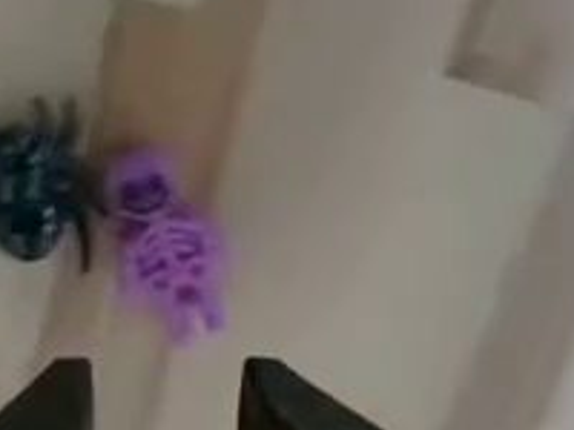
viewer distance to the purple skeleton at (x=173, y=247): 158 mm.
camera-to-spot at pixel (x=391, y=133) distance: 168 mm.
d(the purple skeleton at (x=173, y=247), the black spider at (x=18, y=190)): 28 mm.
the black spider at (x=18, y=190) range from camera: 150 mm.
Euclidean distance the spot at pixel (x=294, y=84) to the spot at pixel (x=391, y=133): 19 mm.
